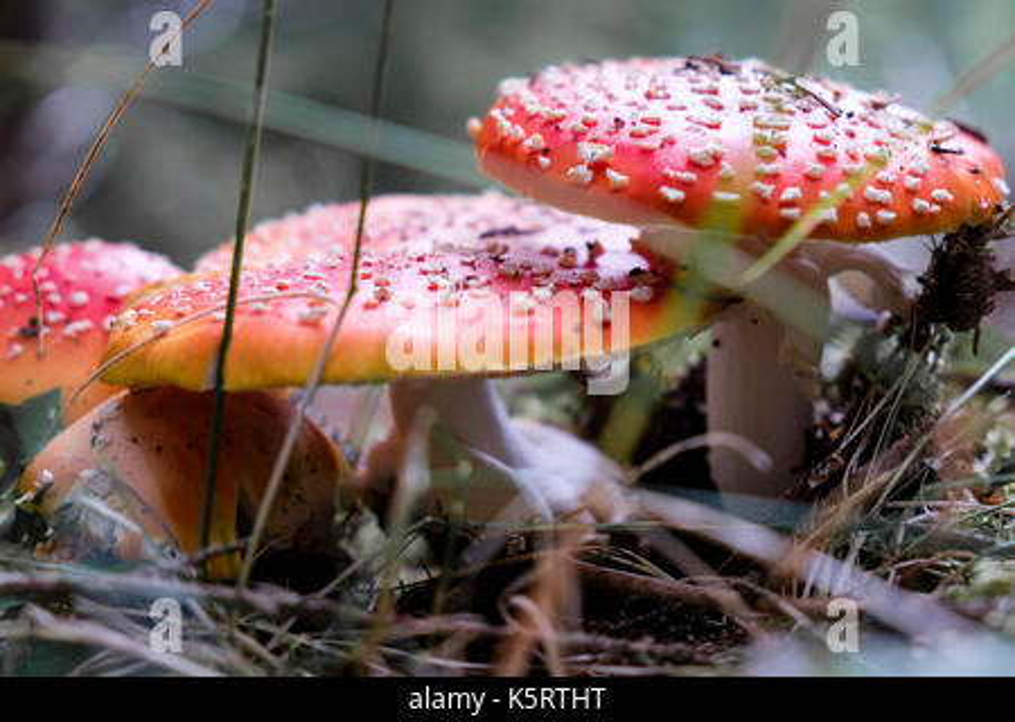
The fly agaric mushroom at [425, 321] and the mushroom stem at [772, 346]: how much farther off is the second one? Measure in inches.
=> approx. 2.2 inches
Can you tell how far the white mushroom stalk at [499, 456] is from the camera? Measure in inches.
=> approx. 10.9 inches
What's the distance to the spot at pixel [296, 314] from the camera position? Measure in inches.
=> approx. 8.6 inches
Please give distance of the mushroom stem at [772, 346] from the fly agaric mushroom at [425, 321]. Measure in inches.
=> approx. 3.7 inches
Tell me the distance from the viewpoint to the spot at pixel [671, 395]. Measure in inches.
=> approx. 12.4 inches
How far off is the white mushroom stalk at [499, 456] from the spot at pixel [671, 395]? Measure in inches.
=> approx. 2.4 inches
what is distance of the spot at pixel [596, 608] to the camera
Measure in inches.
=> approx. 8.9 inches
